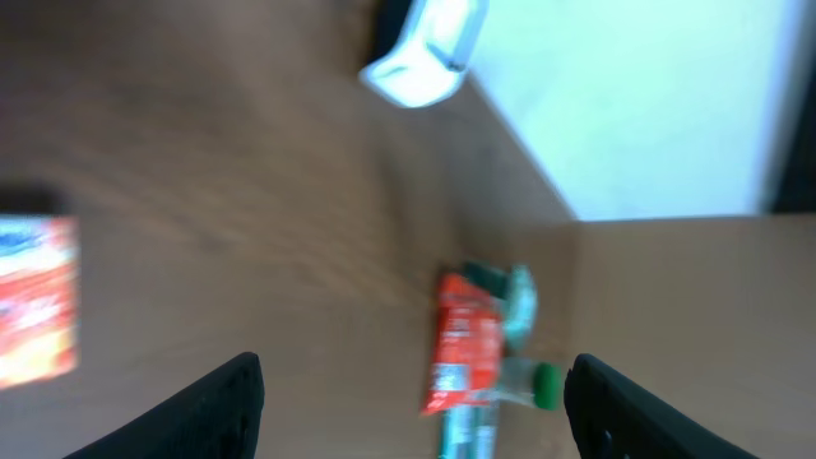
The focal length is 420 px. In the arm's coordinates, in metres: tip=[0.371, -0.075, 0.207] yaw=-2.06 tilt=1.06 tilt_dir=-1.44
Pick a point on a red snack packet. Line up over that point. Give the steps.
Red snack packet: at (468, 338)
Going straight down, the gripper lands at: (71, 309)
Gap right in the picture ≈ 0.377 m
Gap up in the picture ≈ -0.063 m
Picture right, in the arm's axes = (cos(yaw), sin(yaw)) = (cos(-2.06), sin(-2.06)) = (-0.470, -0.883)
Picture up, in the arm's axes = (-sin(yaw), cos(yaw)) = (0.883, -0.470)
Move = gap right · picture right + gap up · picture up = 0.377 · (-0.470, -0.883) + (-0.063) · (0.883, -0.470) = (-0.233, -0.303) m
New position = tip + move = (0.371, -0.075) + (-0.233, -0.303) = (0.138, -0.378) m
Distance to move = √((-0.233)² + (-0.303)²) = 0.382 m
Lined up to begin with (within 0.02 m)? 0.382 ≥ 0.02, so no
